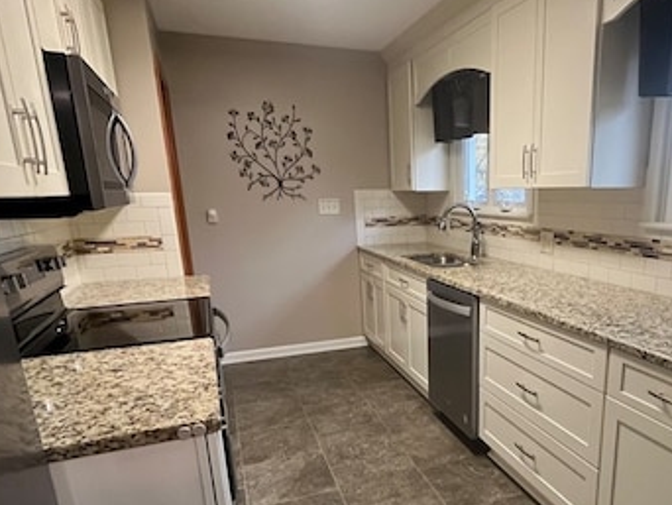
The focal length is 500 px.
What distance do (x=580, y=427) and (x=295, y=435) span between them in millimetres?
1728

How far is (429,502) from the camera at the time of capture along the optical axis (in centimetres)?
209

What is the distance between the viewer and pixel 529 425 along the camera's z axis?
196 cm

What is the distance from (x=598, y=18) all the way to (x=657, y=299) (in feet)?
3.72

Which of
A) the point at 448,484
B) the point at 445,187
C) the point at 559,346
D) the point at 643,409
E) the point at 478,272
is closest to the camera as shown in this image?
the point at 643,409

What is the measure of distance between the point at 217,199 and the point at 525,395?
9.40 ft

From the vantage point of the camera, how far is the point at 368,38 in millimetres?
3922

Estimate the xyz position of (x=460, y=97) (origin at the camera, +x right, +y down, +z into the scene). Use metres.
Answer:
(0.84, -0.99, 3.36)

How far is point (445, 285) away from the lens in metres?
2.64

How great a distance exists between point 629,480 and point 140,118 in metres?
3.01

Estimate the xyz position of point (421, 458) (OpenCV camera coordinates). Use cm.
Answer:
(45, 108, 246)

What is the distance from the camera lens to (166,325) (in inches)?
76.9

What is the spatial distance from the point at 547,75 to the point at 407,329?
1.77m

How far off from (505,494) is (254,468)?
50.0 inches

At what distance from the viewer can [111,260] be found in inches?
126

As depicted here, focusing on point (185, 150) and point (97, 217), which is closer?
point (97, 217)

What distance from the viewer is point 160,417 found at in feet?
3.55

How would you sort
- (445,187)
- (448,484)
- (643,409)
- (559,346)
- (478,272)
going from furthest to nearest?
(445,187) → (478,272) → (448,484) → (559,346) → (643,409)

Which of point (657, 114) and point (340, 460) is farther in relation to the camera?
point (340, 460)

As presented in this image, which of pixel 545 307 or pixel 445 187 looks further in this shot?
pixel 445 187

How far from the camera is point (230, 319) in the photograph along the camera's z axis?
13.8 ft

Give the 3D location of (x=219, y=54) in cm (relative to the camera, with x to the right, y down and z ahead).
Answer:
(-74, -134, 405)

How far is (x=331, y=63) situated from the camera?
421 cm
